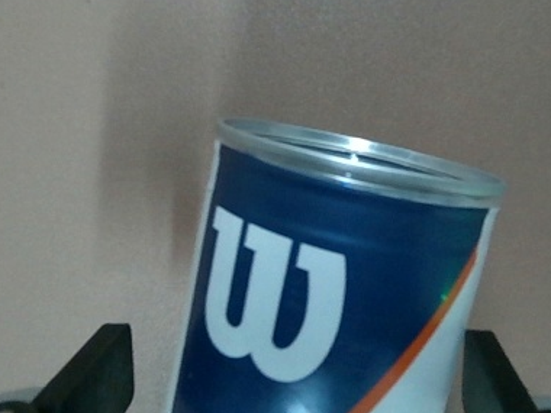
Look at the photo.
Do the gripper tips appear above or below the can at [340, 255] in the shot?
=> below
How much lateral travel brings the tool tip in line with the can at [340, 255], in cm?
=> right 1.2
